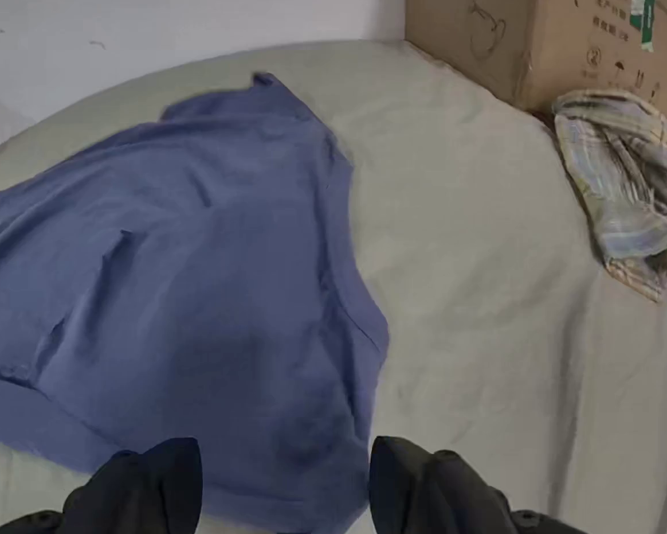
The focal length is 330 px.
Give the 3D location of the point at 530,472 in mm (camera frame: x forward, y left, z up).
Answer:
(128, -108, -101)

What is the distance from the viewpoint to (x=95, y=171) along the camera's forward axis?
0.315 meters

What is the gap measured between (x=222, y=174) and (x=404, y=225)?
0.175 meters

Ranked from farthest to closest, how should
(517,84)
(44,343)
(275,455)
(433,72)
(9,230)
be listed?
(433,72), (517,84), (9,230), (44,343), (275,455)

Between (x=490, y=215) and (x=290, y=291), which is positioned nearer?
(x=290, y=291)

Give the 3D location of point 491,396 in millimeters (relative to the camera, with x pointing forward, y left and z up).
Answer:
(159, -90, -68)

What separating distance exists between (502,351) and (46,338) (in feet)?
1.051

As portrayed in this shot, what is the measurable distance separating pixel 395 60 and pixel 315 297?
2.137 feet

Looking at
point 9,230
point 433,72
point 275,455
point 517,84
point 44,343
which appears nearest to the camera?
point 275,455

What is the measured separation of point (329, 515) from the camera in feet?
0.404

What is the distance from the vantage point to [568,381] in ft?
0.530

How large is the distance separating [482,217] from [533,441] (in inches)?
7.04

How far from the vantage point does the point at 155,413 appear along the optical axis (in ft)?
0.519

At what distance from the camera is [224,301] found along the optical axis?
19.7 centimetres

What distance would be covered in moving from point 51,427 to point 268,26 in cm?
103.4

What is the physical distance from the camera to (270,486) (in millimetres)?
134

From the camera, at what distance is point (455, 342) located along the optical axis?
18.2 centimetres

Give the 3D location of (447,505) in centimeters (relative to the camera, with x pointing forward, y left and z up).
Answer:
(6.2, -3.0, -5.6)

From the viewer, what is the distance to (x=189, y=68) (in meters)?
0.709

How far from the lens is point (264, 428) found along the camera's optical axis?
15.6 centimetres

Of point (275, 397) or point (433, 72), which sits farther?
point (433, 72)

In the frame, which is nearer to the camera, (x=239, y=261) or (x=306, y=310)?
(x=306, y=310)

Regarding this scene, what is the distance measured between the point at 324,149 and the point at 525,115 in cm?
37.4
